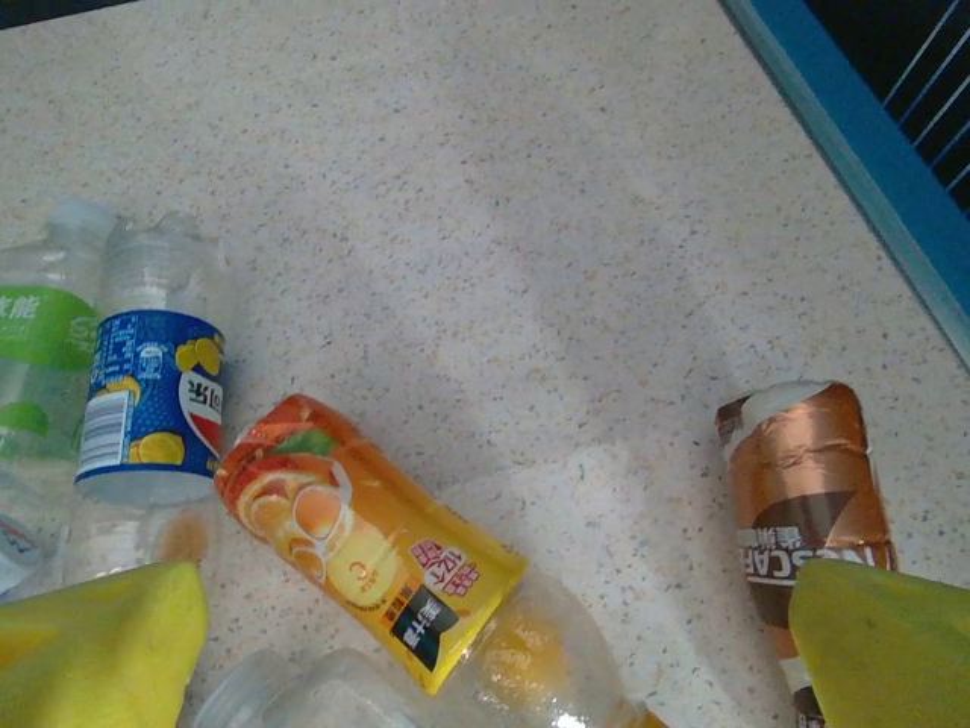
Copying the photo's arrangement of the brown bottle at column 804, row 508 and the orange bottle at column 364, row 554 onto a shelf, which side would the brown bottle at column 804, row 508 occupy, left or right?

right

Using pixel coordinates with the origin at the top-left corner, does the orange bottle at column 364, row 554 have a larger x value than the blue bottle at column 149, row 402?

yes

In a mirrored copy of the camera image, which side of the brown bottle at column 804, row 508 would the blue bottle at column 149, row 402 appear on: right or left?

right

